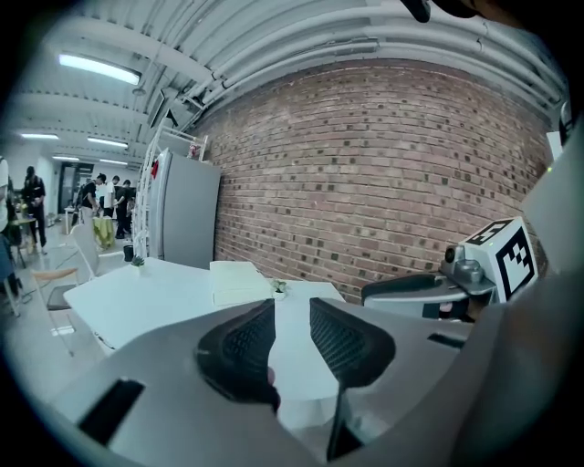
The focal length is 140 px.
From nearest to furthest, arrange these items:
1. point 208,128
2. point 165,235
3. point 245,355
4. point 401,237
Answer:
point 245,355
point 401,237
point 165,235
point 208,128

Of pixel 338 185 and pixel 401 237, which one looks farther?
pixel 338 185

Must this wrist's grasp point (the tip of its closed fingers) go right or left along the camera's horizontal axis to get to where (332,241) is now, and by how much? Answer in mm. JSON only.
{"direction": "right", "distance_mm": 231}

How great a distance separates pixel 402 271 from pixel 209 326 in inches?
34.66

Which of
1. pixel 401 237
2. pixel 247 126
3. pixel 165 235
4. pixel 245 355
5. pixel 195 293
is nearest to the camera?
pixel 245 355

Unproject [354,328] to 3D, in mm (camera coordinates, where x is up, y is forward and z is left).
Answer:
(-52, 61, -33)

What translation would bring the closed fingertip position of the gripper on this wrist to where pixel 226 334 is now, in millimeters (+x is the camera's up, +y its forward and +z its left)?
(3, -54, 41)

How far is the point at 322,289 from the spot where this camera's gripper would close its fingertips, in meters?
0.686

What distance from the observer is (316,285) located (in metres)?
0.755

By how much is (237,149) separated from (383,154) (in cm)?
128.1

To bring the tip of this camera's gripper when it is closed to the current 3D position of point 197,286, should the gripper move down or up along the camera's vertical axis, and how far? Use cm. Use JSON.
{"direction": "down", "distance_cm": 20.2}

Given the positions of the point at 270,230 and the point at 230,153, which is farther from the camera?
the point at 230,153

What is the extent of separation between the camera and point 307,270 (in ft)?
2.967

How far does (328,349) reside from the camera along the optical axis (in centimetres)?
8.2

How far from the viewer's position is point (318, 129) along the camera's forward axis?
82.0cm

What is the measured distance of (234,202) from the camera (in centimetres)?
123.7

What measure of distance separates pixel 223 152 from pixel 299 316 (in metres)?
1.709

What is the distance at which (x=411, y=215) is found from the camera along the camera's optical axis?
1.981 ft

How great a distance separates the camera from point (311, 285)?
754 millimetres

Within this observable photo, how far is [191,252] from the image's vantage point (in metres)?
1.117

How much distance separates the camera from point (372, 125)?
2.147 ft

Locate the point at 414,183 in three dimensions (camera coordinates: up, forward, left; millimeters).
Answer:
(262, 581, -656)

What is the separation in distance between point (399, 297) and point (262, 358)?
0.134 m

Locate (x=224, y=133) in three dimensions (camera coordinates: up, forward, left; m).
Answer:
(1.187, 1.349, 0.830)

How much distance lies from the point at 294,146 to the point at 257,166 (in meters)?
0.358

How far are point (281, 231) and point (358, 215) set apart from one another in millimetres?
526

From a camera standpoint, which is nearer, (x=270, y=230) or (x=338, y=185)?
(x=338, y=185)
